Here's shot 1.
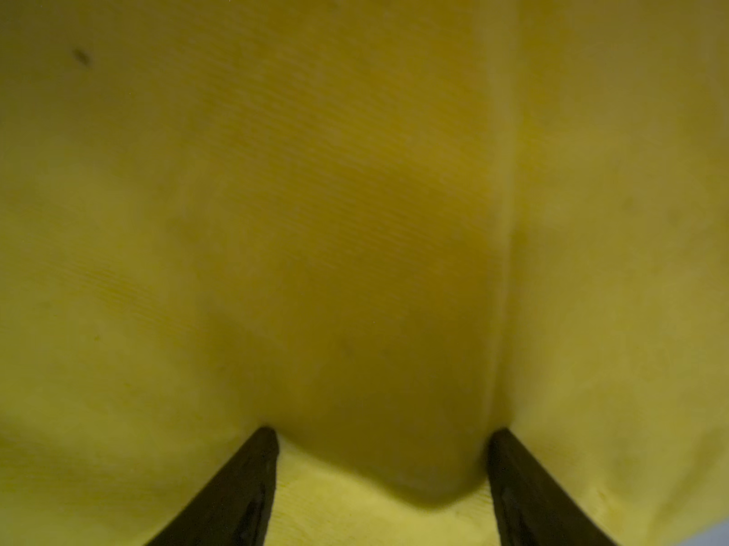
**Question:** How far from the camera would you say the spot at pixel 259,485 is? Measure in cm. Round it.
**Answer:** 8

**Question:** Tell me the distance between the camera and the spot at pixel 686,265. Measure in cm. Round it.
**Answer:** 8

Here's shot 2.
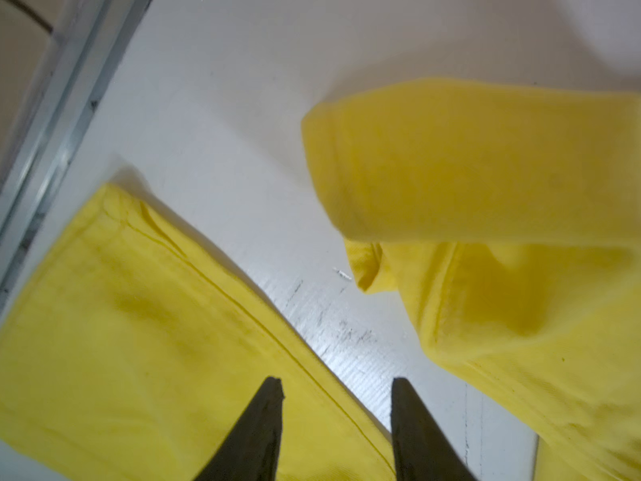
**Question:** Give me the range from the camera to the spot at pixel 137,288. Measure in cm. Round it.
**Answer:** 17

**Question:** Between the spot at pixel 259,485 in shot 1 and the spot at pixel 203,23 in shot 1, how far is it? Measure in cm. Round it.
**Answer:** 10

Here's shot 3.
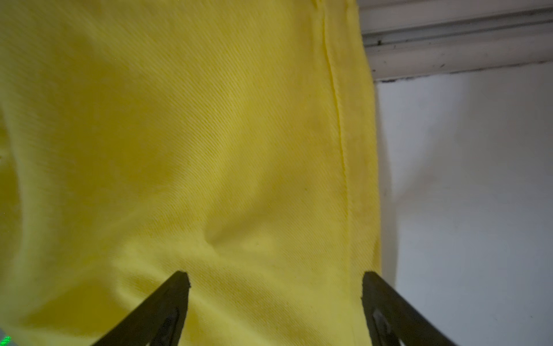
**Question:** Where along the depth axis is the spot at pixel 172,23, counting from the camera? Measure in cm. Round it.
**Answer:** 8

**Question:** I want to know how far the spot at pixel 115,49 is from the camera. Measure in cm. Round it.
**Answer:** 7

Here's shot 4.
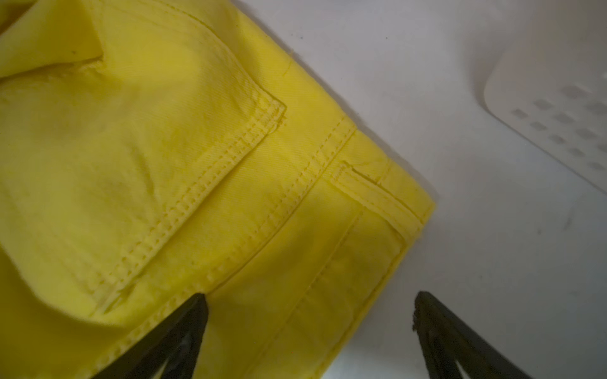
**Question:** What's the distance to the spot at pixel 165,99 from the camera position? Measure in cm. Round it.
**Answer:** 10

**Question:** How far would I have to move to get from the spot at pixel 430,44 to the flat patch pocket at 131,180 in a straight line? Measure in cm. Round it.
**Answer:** 19

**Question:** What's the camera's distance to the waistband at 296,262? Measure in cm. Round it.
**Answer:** 11

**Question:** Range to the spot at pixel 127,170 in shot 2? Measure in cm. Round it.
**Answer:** 16

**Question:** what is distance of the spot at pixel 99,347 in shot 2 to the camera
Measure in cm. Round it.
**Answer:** 19

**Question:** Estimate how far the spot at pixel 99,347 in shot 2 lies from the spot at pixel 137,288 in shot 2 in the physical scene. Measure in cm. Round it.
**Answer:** 5

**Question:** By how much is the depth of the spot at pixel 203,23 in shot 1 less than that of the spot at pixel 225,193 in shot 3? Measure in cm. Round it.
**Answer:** 4

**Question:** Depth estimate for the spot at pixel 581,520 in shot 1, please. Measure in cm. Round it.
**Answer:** 6

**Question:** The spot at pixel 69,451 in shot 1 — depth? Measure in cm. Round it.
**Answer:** 10

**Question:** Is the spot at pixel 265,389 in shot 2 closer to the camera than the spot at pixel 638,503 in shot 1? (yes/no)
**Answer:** yes

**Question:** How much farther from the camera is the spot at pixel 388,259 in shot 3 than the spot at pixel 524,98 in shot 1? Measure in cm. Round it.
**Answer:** 6

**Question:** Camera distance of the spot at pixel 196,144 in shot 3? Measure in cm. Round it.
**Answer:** 9

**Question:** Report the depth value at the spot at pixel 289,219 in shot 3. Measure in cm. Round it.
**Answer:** 11

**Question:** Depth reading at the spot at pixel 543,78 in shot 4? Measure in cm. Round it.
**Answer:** 9

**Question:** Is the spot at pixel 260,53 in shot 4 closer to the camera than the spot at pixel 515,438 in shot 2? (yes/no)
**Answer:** yes

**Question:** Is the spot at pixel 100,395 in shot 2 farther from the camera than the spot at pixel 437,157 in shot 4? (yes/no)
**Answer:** yes

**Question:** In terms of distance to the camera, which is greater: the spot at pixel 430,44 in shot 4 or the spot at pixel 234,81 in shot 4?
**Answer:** spot at pixel 430,44 in shot 4

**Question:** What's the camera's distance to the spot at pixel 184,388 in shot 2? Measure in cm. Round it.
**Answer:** 18

